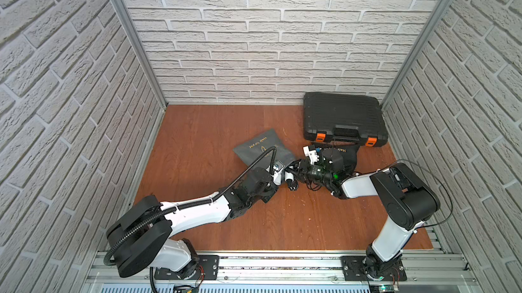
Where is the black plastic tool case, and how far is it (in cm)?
(364, 120), 106.9 cm
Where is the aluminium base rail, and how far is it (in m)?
(268, 278), 0.748 m
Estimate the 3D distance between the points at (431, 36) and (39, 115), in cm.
132.2
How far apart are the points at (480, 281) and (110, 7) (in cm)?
154.0
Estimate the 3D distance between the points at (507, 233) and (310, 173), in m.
0.554
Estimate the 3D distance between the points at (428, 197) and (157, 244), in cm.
56.3
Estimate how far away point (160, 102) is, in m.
1.217
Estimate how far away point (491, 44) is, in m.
0.677
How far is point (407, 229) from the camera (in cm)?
50.6
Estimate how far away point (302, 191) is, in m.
0.927
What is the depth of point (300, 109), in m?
1.212
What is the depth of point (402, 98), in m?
1.122
